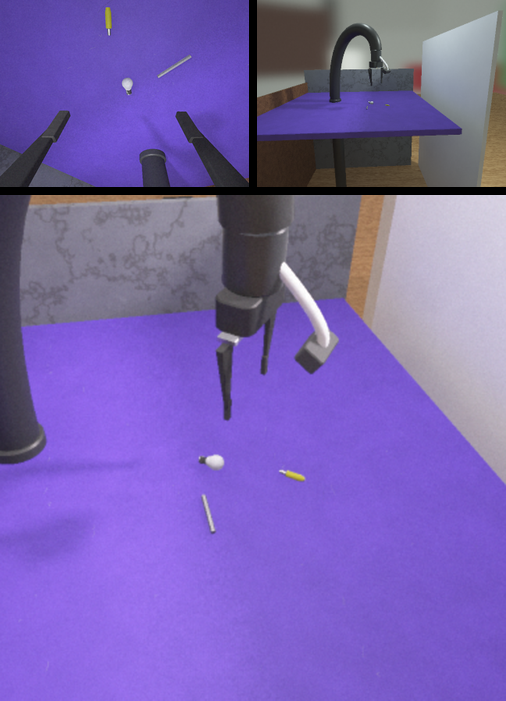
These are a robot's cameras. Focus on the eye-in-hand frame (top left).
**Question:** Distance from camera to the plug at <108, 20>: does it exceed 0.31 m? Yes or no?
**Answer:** No.

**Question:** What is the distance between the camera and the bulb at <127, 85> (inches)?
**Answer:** Roughly 9.4 in.

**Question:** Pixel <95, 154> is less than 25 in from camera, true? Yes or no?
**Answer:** Yes.

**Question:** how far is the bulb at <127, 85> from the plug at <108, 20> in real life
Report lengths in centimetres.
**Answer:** Roughly 11.5 cm.

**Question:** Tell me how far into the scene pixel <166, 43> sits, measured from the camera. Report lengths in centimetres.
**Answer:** Roughly 21.3 cm.

